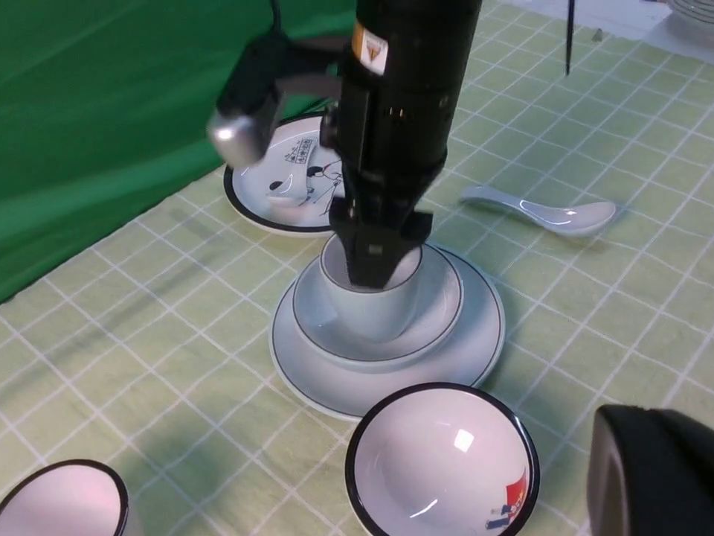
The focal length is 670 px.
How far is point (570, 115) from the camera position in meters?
0.720

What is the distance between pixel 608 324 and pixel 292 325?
9.74 inches

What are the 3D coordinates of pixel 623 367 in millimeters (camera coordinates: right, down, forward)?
(197, 74, 489)

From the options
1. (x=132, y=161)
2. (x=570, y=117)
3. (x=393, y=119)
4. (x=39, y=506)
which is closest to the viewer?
(x=393, y=119)

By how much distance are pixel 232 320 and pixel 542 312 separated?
9.98 inches

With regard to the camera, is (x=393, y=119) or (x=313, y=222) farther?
(x=313, y=222)

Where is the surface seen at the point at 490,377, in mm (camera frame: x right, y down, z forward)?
(99, 82, 495)

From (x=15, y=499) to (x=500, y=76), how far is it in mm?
647

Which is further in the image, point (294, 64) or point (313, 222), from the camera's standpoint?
point (313, 222)

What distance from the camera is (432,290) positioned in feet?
1.664

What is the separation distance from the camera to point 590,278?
554mm

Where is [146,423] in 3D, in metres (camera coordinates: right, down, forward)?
(-0.153, 0.113, 0.498)

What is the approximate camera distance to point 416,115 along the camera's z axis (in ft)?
1.078

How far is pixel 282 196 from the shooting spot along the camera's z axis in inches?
25.71

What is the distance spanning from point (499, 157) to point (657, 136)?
16.4cm

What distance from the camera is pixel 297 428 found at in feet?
1.577

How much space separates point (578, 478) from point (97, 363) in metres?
0.370

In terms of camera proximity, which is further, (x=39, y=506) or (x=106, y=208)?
(x=106, y=208)

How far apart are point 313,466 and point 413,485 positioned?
0.257 feet

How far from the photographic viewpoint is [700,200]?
0.607 m

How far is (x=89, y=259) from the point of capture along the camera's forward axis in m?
0.626

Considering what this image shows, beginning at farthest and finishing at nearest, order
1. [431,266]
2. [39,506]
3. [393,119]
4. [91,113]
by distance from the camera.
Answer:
[91,113], [431,266], [39,506], [393,119]

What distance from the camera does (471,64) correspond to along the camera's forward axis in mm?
814
